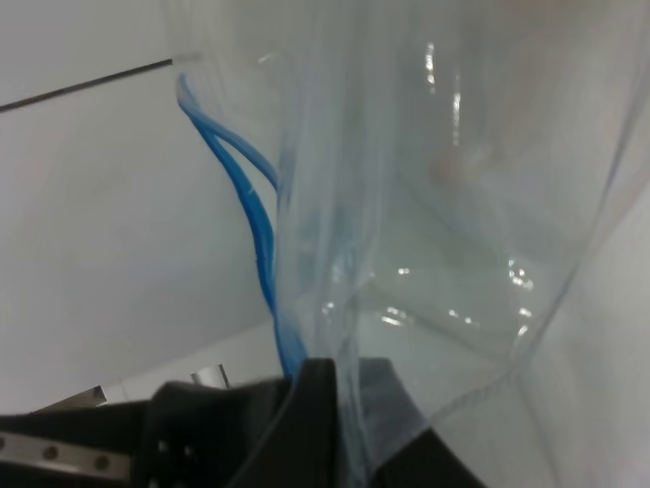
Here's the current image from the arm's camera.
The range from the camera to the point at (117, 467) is 11.0 cm.
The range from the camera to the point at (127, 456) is 11.6 cm.
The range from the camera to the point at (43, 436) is 9.0 cm.
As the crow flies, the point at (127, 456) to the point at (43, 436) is 2.9 cm.
